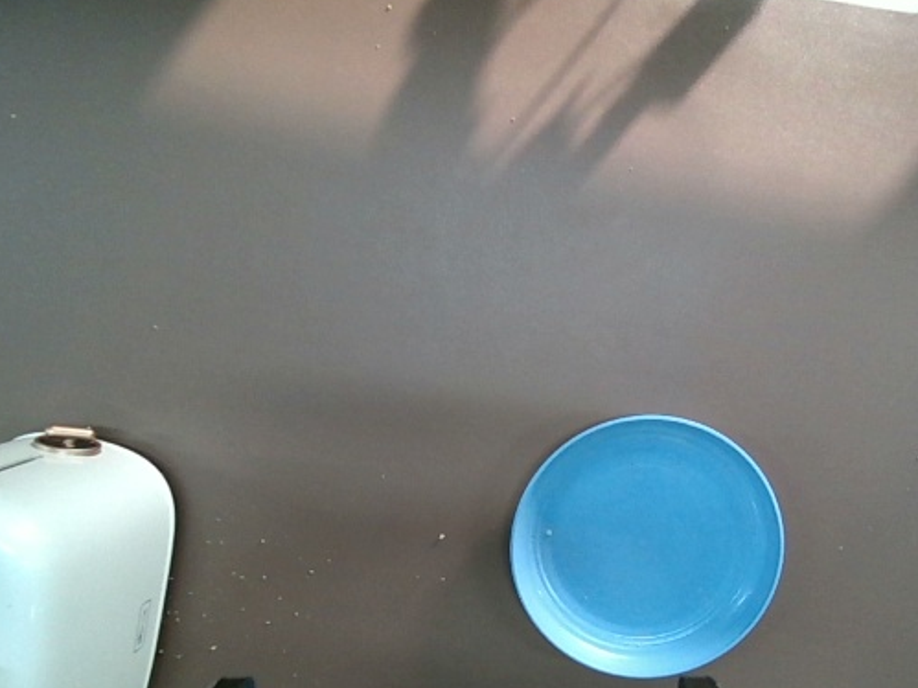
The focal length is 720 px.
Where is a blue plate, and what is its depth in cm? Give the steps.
Pixel: (646, 541)
Edge pixels: (512, 546), (782, 546)
Apparent size = 782 - 512 = 270 px
Actual size ~ 19.7 cm
Depth = focal length * actual size / apparent size = 720 * 19.7 / 270 = 52.5 cm
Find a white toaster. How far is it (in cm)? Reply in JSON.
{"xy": [45, 547], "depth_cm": 38.3}
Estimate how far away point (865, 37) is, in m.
0.494
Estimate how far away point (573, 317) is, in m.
0.518
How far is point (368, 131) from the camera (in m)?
0.497
